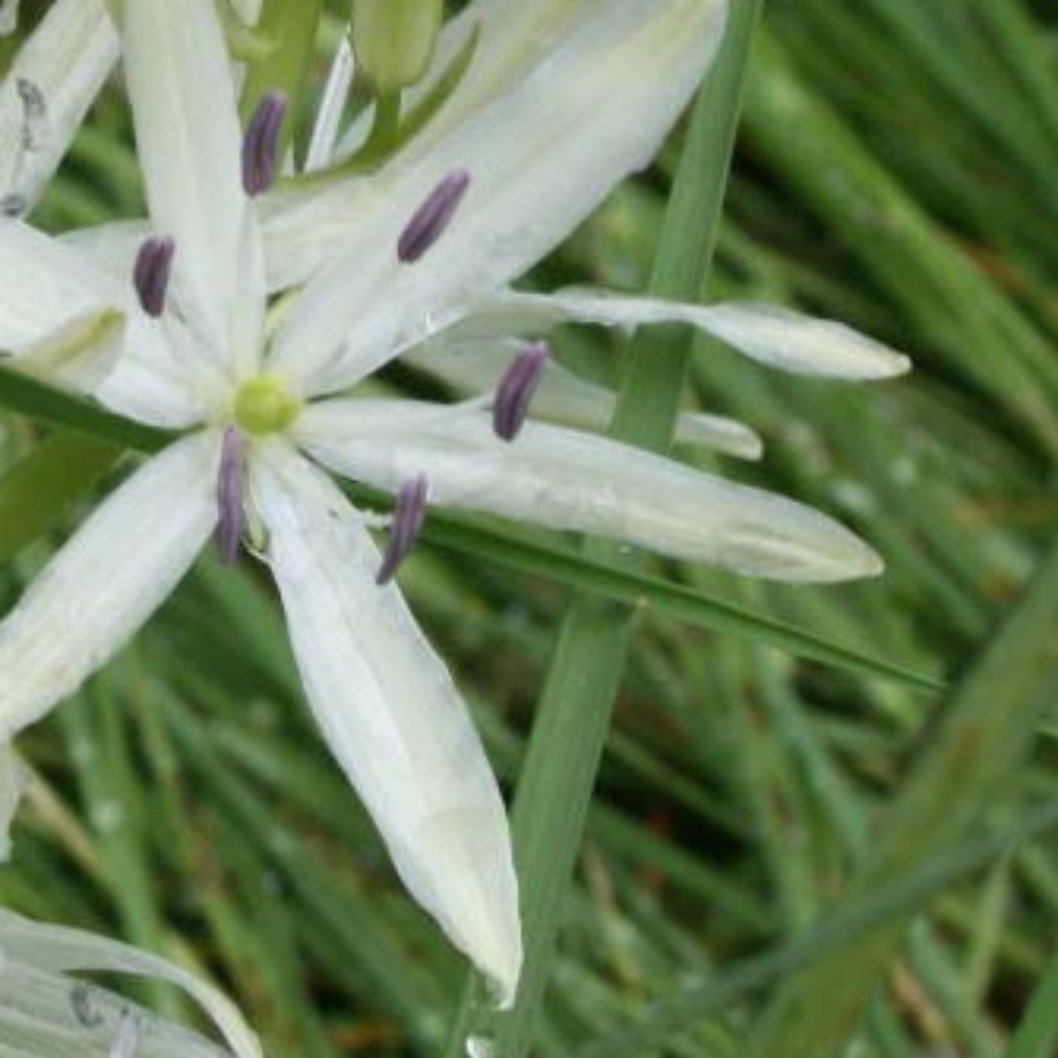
### Actual length of the white petal at pixel (582, 487), please. Reply in plain English.
The physical length of the white petal at pixel (582, 487) comes to roughly 3.2 centimeters.

### The white petal at pixel (582, 487) is how far from the camera? Reply in plain English.
Relative to the camera, the white petal at pixel (582, 487) sits at a depth of 21.8 centimeters.

